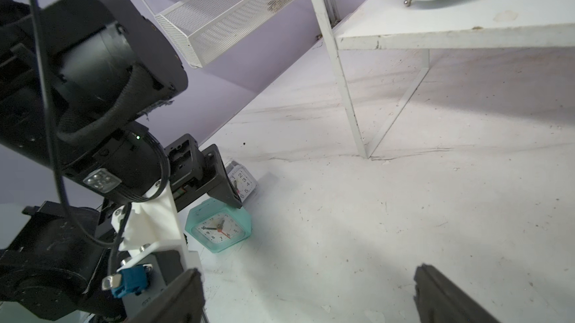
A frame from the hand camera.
the mint green square clock located at 219,224 z-depth	28.1 centimeters
lateral correction for the mint green square clock located at 219,224	Left
